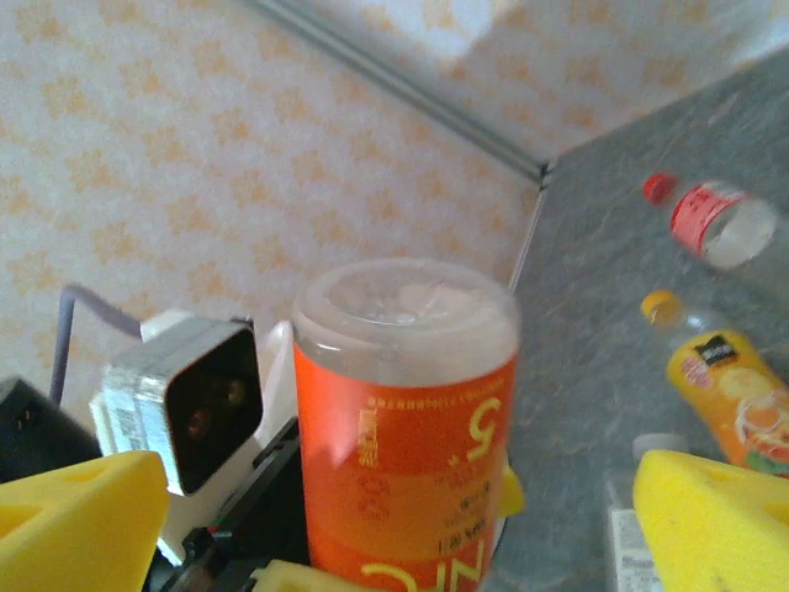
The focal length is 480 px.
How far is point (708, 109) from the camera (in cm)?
52.8
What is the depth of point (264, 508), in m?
0.16
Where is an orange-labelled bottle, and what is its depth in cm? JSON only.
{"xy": [407, 342], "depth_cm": 10.4}
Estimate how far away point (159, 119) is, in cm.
63.5
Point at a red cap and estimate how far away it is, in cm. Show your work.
Location: (658, 188)
Endpoints: (651, 203), (665, 174)
Size in the image = sqrt((665 - 651)^2 + (203 - 174)^2) = 32 px
True size: about 3.1 cm
Depth = focal length * true size / size in the image = 480 * 3.1 / 32 = 46.5 cm
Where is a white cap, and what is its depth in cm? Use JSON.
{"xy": [650, 438], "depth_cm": 37.6}
